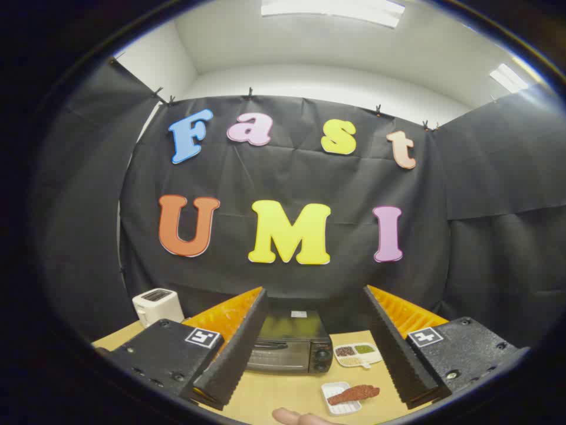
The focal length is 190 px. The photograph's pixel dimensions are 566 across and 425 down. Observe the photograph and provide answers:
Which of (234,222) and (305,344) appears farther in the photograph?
(234,222)

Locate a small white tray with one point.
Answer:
(343, 408)

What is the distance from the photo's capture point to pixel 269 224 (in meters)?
0.796

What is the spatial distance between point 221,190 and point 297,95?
2.530ft

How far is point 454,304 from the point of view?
54.4 centimetres

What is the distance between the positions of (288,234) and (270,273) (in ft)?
0.662

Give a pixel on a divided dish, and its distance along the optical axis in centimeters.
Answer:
(356,355), 43.4 centimeters

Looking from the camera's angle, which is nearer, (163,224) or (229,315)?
(229,315)

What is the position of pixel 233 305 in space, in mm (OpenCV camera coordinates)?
(-37, 72, 113)

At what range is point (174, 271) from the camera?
731 millimetres

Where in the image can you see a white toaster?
(156,306)

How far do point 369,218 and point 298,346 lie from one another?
67.2cm

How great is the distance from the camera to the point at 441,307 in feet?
2.072

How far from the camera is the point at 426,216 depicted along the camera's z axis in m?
0.761

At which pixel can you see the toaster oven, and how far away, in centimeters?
(289,342), 35.3 centimeters

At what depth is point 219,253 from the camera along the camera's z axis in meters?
0.761

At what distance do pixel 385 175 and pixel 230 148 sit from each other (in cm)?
78.2

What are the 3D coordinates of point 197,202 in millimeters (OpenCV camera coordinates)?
(-394, -54, 802)

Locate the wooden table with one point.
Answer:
(281, 395)

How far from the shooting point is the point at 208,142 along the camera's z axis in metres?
0.860

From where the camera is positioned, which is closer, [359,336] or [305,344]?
[305,344]

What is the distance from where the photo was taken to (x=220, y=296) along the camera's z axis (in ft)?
2.353
